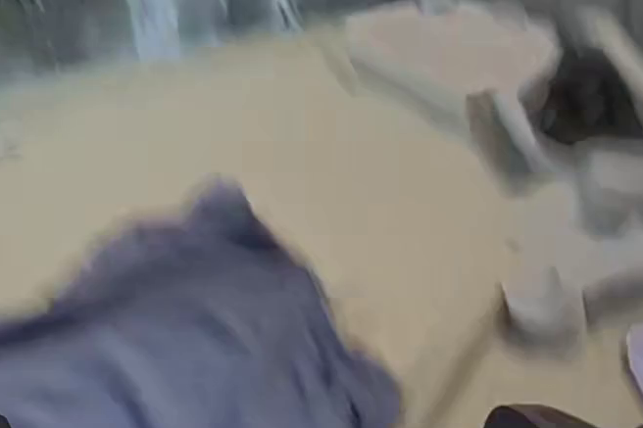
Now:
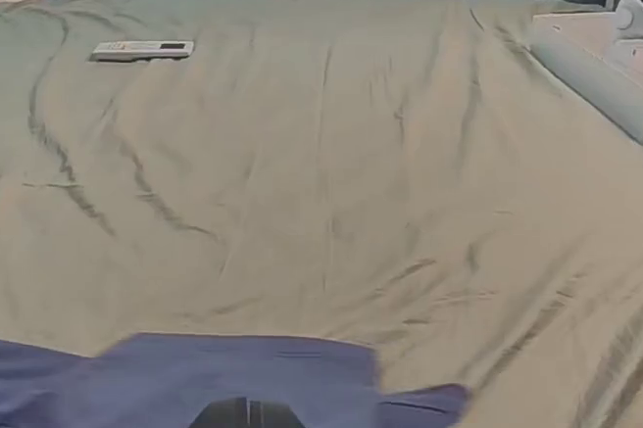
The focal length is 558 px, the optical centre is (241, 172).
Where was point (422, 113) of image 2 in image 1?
[235, 156]
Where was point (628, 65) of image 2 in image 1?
[435, 52]
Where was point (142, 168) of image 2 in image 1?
out of view
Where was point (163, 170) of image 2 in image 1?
out of view
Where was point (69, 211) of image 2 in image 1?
out of view
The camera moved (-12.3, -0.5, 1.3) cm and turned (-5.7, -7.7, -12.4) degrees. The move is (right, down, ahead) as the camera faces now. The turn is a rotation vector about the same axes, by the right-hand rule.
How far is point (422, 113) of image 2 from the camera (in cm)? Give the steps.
Match in image 1: (235, 156)
Lens distortion: too large to triangulate
Depth by eye ≈ 63.1 cm
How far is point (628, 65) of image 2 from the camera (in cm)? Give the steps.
Match in image 1: (435, 52)
Lens distortion: too large to triangulate
Depth by eye ≈ 58.5 cm
